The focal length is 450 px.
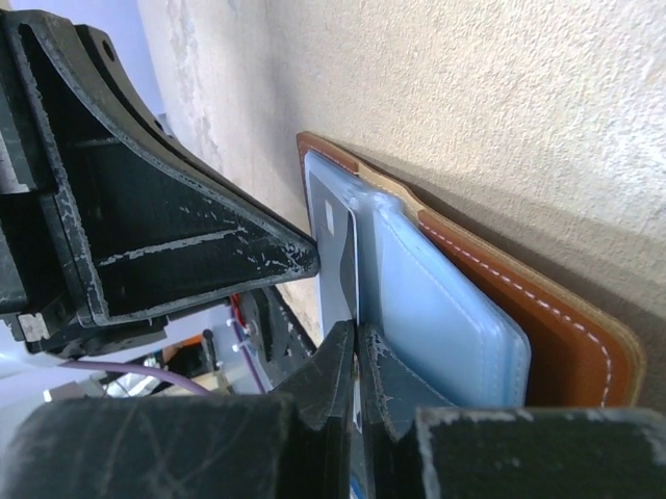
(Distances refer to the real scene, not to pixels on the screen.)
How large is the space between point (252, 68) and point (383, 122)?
0.384 ft

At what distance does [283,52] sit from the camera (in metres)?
0.184

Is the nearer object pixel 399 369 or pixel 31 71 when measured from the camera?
pixel 399 369

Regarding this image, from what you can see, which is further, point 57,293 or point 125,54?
point 125,54

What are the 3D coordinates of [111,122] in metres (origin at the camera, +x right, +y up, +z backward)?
(-0.069, 0.040, -0.146)

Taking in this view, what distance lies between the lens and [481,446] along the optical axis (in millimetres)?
30

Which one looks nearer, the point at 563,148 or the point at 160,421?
the point at 160,421

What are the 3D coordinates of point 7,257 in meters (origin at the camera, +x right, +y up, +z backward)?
(-0.097, -0.002, -0.141)

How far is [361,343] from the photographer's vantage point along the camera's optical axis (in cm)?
11.8

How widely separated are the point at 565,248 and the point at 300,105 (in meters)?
0.129

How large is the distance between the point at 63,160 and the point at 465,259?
12.6cm

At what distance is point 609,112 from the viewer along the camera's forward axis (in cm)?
7.1

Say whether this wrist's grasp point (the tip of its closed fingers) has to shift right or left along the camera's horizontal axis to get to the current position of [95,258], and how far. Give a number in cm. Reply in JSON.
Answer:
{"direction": "left", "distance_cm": 8.8}

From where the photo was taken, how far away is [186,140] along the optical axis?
472mm

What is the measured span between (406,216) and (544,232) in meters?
0.040

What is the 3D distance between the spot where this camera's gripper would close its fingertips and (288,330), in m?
0.169

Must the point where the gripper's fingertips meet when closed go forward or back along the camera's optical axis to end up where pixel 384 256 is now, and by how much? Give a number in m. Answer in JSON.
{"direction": "back", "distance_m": 0.022}

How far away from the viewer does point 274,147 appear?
0.230 metres

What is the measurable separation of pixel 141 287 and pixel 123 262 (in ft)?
0.039

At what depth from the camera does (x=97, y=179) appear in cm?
15.8

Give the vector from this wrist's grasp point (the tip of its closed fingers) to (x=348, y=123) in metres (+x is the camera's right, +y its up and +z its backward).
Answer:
(-0.003, 0.071, -0.006)

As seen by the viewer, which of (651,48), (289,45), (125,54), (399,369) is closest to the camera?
(651,48)

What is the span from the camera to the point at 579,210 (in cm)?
8.2

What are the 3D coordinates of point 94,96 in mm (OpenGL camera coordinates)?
(-73, 47, -143)

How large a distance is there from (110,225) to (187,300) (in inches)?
1.48

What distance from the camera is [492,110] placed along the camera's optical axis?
9.4 cm

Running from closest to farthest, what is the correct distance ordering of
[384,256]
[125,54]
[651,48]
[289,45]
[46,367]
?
1. [651,48]
2. [384,256]
3. [289,45]
4. [46,367]
5. [125,54]
